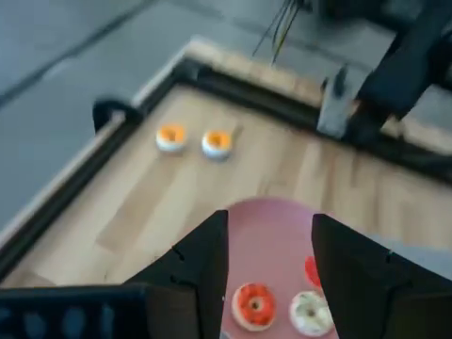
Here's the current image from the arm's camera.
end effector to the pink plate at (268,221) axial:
0.273 m
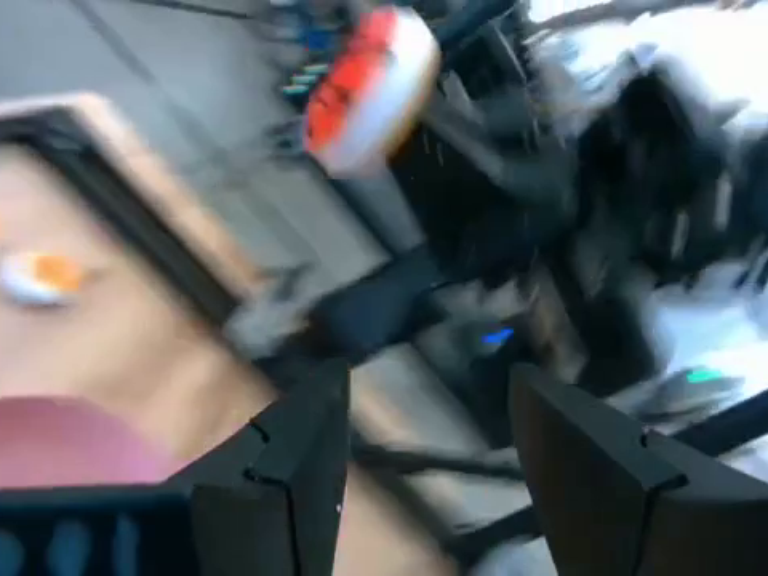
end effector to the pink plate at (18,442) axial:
0.189 m
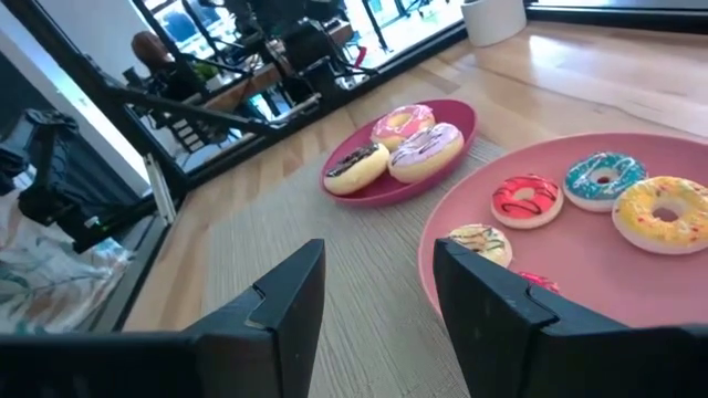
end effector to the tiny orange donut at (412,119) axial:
0.348 m
